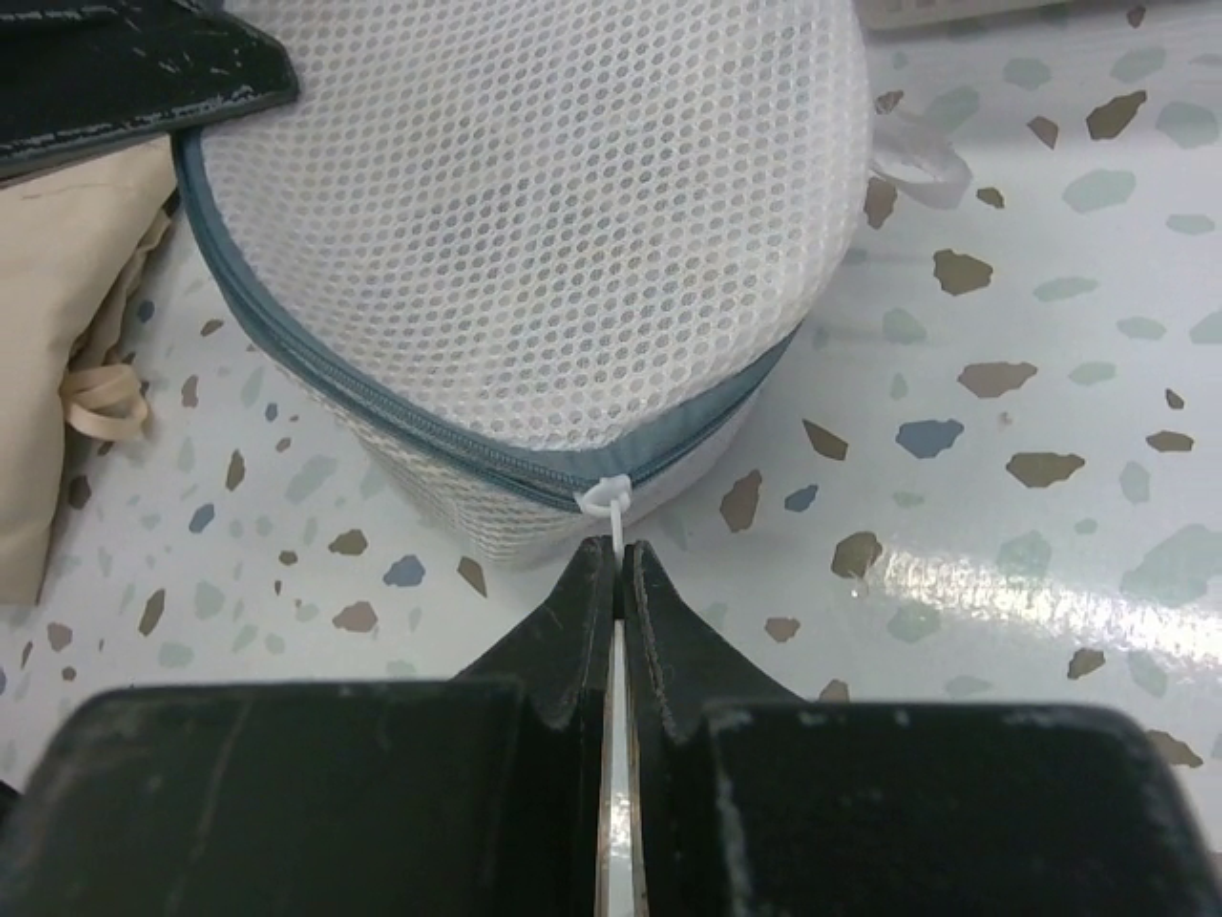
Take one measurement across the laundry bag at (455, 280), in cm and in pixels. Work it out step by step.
Real span ≈ 12.7 cm
Endpoints: (218, 280), (827, 280)
Span in the image = 827 - 218 = 609 px
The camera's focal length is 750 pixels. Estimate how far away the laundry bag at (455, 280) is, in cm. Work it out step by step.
Depth = focal length × real span / span in the image = 750 × 12.7 / 609 = 15.6 cm
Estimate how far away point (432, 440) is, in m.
0.14
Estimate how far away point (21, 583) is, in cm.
35.4
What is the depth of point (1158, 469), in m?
0.20
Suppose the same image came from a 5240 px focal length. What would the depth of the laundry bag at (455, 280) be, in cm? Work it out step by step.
Depth = focal length × real span / span in the image = 5240 × 12.7 / 609 = 109.3 cm
